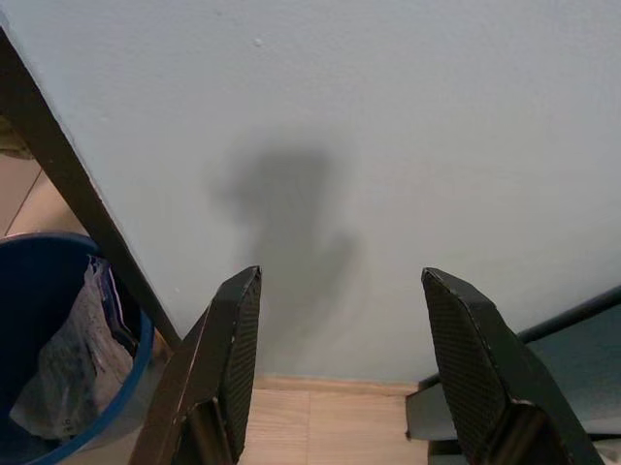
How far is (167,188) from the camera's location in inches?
9.44

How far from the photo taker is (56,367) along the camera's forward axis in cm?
70.3

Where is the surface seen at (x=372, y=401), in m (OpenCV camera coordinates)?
(0.124, 0.347, 0.796)

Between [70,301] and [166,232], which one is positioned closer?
[166,232]

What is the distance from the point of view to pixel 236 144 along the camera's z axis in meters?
0.210

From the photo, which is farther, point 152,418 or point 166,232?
point 166,232

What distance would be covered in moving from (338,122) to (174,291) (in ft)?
0.855

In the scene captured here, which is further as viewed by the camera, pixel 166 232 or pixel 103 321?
pixel 103 321

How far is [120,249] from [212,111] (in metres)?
0.178

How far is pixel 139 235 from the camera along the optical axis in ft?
0.959

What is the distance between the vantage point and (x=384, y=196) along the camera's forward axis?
249 millimetres

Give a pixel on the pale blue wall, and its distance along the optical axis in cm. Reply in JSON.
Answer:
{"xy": [388, 116], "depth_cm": 19.8}

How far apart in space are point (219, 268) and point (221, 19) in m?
0.216

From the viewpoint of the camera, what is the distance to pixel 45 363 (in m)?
0.719

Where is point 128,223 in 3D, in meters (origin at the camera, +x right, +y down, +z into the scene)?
(-0.129, -0.005, 0.278)

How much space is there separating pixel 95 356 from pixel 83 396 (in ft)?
0.292

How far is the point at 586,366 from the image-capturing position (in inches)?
14.24

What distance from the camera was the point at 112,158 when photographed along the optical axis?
0.715ft
